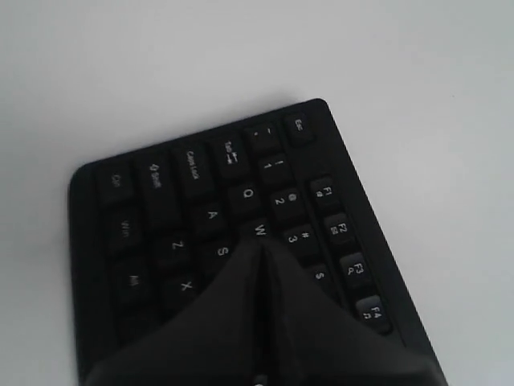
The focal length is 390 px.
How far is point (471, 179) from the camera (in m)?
0.22
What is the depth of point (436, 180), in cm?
21.7
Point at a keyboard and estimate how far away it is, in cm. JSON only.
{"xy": [161, 212], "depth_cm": 18.8}
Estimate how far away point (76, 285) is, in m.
0.18
